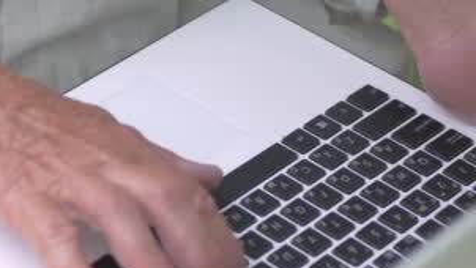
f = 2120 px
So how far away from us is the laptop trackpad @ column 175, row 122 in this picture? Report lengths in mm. 1318 mm
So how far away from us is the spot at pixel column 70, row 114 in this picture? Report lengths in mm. 1269 mm
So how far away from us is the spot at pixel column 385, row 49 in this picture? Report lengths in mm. 1456 mm
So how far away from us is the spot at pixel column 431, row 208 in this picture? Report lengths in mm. 1257 mm
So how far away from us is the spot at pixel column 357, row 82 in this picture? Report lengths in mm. 1347 mm
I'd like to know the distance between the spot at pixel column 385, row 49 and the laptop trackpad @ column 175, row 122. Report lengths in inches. 9 in
